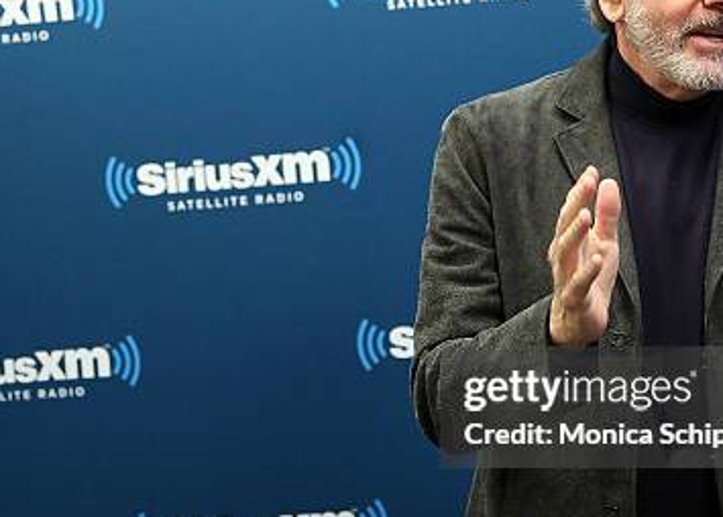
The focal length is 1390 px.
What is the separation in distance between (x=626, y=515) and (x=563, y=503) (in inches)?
3.1

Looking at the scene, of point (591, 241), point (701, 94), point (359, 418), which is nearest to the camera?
point (591, 241)

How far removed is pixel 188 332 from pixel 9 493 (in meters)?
0.66

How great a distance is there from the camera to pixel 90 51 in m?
3.64

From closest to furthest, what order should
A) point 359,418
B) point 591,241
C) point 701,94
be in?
1. point 591,241
2. point 701,94
3. point 359,418

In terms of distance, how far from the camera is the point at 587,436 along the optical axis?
159 centimetres

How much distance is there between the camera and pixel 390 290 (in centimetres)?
360

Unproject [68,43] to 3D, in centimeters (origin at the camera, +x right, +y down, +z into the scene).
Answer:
(-77, -56, 364)

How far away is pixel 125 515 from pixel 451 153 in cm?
212

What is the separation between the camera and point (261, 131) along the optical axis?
3.60 metres

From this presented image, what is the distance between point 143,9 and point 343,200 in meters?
0.72

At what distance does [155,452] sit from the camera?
12.0 ft

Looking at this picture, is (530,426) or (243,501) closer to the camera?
(530,426)

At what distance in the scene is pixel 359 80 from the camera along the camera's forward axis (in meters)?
3.58

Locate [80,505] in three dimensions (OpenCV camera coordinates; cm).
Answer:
(-75, 66, 369)

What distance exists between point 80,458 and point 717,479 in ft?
7.62

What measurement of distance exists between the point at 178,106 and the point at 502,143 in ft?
6.25

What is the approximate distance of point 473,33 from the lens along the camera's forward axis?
11.6 ft

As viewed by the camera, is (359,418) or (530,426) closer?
(530,426)

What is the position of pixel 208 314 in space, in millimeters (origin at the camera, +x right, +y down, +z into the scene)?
(-400, 146, 3632)

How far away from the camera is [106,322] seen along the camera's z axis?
3657 millimetres

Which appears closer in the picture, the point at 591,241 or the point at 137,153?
the point at 591,241

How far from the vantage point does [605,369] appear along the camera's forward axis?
1.57m
